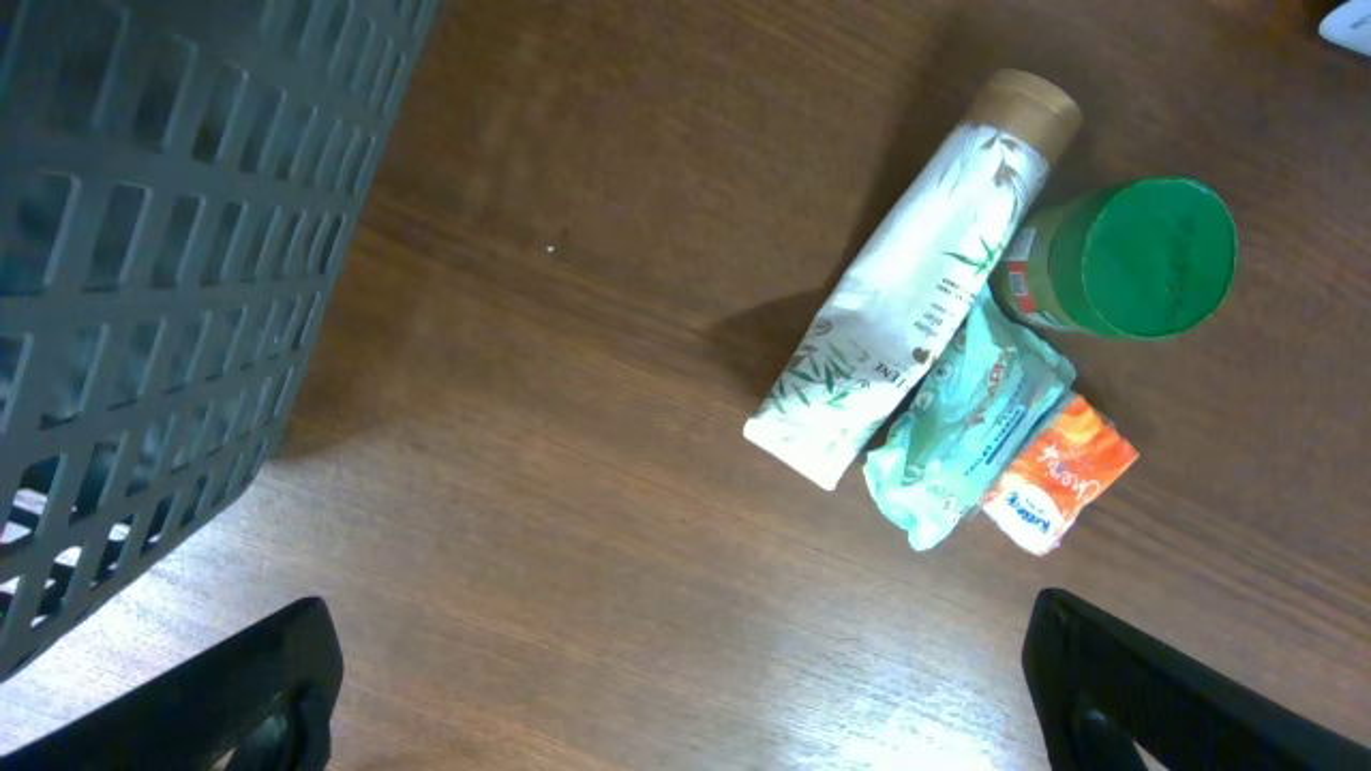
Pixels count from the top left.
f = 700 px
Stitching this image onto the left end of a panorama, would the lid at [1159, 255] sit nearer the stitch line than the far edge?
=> Yes
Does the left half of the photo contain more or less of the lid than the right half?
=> Less
